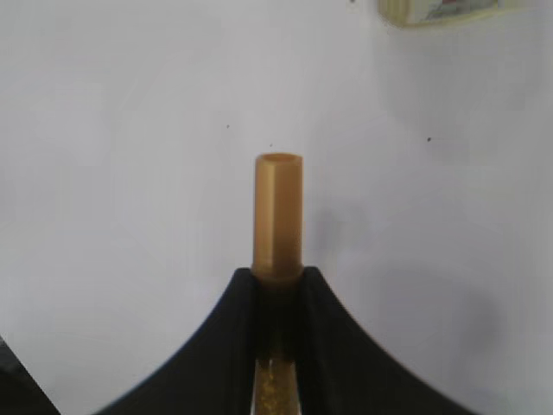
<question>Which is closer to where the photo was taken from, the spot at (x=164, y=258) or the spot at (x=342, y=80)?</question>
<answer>The spot at (x=342, y=80)</answer>
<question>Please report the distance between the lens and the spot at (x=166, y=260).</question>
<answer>About 22.0 cm</answer>
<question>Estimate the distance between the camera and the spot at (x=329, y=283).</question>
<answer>About 19.8 cm</answer>
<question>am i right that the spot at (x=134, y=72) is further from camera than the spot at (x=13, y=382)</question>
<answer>No</answer>
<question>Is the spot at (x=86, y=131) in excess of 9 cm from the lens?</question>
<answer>Yes</answer>
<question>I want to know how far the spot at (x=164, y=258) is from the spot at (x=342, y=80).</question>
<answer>About 12.5 cm</answer>
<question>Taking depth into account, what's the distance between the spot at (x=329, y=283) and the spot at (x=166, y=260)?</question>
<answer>About 8.5 cm</answer>
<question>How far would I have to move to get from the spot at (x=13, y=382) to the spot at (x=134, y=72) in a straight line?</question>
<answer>About 20.1 cm</answer>
